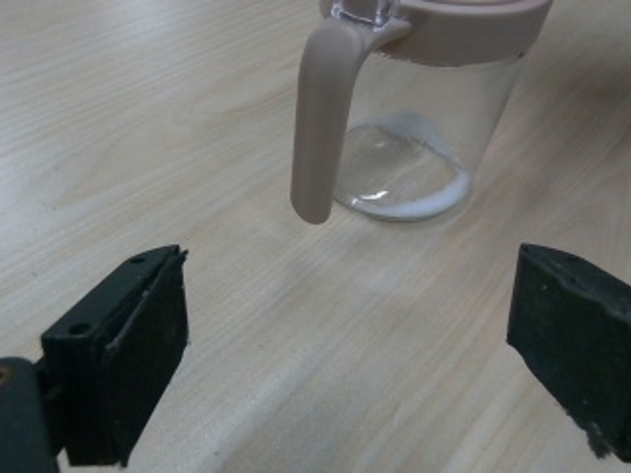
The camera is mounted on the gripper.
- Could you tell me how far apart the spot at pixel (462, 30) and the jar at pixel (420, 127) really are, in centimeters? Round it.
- 4 cm
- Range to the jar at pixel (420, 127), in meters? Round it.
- 0.16 m
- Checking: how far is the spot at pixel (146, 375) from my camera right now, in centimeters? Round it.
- 8 cm
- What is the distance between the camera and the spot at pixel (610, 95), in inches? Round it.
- 11 in
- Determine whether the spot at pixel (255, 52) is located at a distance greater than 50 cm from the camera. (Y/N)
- N
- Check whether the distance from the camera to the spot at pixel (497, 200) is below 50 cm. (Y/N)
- Y
